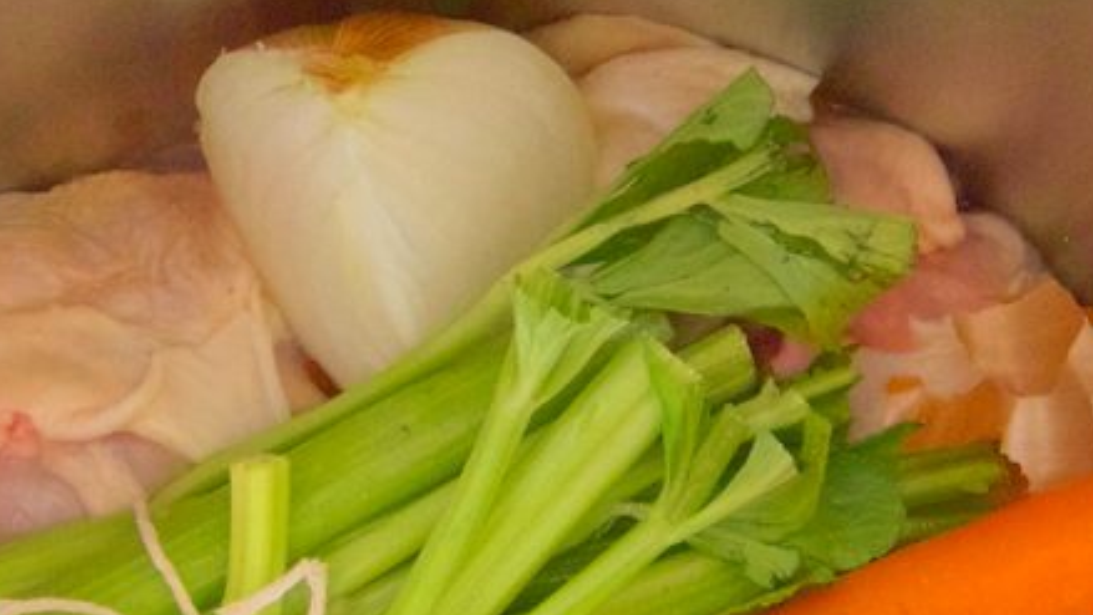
<question>Find the depth of the halved white onion at (392, 173).</question>
<answer>15.6 in, roughly.</answer>
